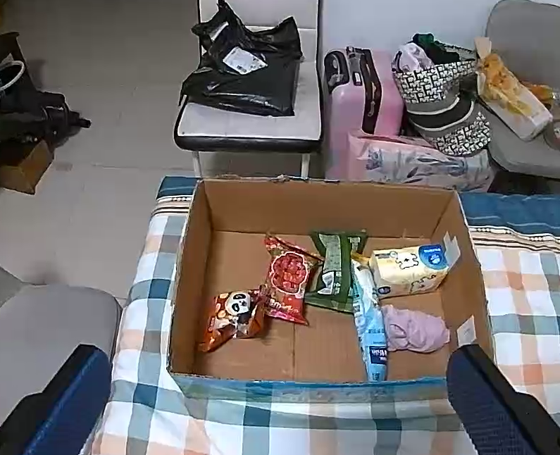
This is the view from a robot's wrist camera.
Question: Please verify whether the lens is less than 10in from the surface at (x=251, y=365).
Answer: No

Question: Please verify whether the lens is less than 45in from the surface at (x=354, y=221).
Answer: Yes

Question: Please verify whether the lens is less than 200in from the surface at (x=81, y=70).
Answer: Yes

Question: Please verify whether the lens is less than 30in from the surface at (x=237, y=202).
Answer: Yes

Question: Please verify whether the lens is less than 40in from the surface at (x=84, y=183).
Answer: No

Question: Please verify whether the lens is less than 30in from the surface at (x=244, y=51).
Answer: No

